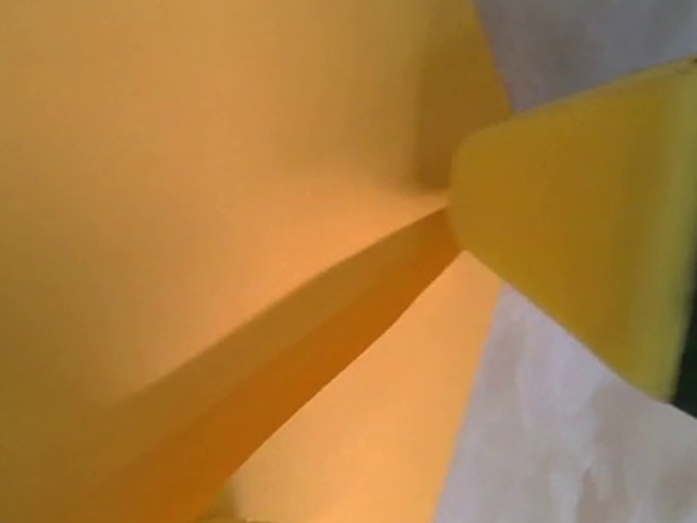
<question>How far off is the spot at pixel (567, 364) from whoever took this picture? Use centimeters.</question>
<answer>17 cm</answer>
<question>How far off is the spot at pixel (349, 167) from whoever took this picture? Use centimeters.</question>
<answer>12 cm</answer>
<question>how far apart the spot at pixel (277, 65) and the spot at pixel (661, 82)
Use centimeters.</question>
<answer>6 cm</answer>
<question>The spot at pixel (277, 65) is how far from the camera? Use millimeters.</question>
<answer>112 mm</answer>
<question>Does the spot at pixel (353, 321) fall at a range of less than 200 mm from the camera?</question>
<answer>yes</answer>
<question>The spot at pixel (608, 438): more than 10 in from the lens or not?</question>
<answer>no</answer>
